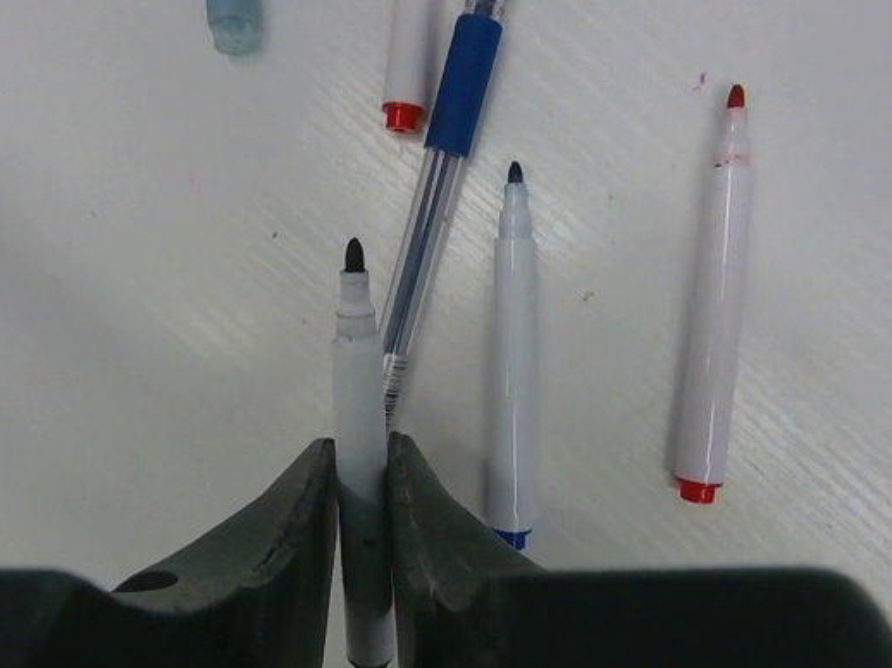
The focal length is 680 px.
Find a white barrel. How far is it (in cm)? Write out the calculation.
Location: (724, 229)
Edge pixels: (697, 502), (736, 109)
Apparent span = sqrt((736 - 697)^2 + (502 - 109)^2) = 395 px
Actual span ≈ 8.3 cm
Depth = focal length * actual span / apparent span = 680 * 8.3 / 395 = 14.3 cm
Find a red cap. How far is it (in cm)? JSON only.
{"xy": [403, 116], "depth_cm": 15.3}
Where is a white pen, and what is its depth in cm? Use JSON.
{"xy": [357, 345], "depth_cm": 11.9}
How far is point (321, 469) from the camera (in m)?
0.12
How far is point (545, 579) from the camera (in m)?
0.03
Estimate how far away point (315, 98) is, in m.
0.16
